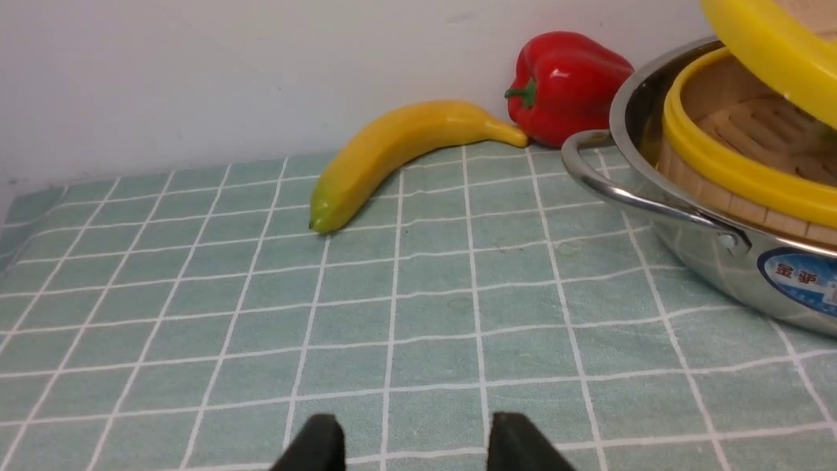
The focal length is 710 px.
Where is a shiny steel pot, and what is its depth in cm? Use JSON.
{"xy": [823, 289], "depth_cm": 29.4}
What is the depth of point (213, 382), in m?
0.368
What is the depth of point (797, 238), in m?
0.288
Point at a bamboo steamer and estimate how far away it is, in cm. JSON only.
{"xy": [801, 80], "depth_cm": 26.8}
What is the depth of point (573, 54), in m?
0.477
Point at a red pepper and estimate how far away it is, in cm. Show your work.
Position in the image: (573, 73)
Endpoints: (539, 142), (587, 38)
Size in the image = sqrt((587 - 539)^2 + (142 - 38)^2) = 115 px
Real size ≈ 7.6 cm
Distance from the camera = focal length * real size / size in the image = 710 * 7.6 / 115 = 46.9 cm
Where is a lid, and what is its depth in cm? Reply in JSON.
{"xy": [816, 44], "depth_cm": 26.8}
